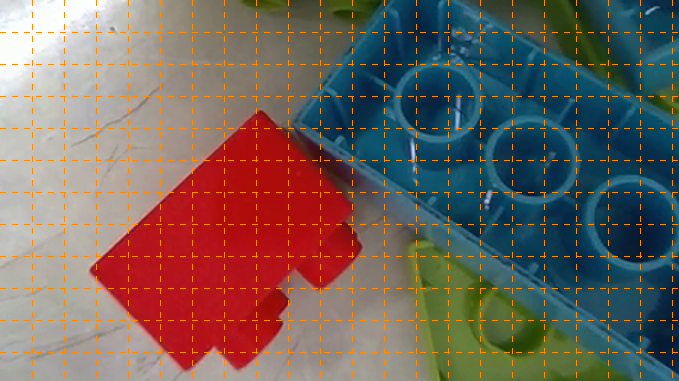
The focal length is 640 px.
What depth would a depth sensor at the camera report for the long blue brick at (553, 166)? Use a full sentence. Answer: The photo places the long blue brick at (553, 166) at a depth of 91 millimeters.
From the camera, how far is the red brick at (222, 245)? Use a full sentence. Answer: The range from the camera to the red brick at (222, 245) is 87 millimeters.
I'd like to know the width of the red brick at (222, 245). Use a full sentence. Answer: From the image, the width of the red brick at (222, 245) is estimated at 32 millimeters.
